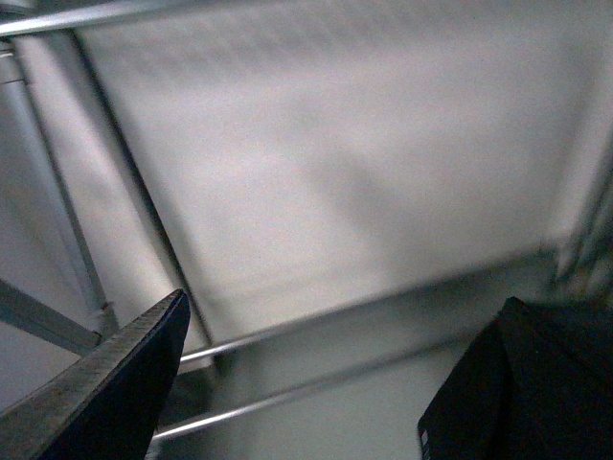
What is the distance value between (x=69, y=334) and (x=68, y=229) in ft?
0.702

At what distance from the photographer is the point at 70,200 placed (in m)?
0.724

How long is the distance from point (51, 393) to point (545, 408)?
0.097 meters

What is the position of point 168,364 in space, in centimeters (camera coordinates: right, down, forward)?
(-3.2, 3.0, 8.7)

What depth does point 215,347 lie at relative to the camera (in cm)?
86.4

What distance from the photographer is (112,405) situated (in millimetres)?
67

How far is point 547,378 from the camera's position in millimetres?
82

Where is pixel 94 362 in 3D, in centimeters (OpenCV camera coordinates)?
(-3.9, 2.3, 7.0)

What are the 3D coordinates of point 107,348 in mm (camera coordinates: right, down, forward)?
(-39, 22, 74)

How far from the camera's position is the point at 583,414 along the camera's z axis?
0.073 m

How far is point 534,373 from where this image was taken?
85 mm

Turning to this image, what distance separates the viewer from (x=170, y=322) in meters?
0.085

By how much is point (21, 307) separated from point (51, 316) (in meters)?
0.067

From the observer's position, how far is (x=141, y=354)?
74mm

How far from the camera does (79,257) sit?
74.0 cm

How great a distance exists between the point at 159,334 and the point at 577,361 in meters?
0.084

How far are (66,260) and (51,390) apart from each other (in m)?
0.801
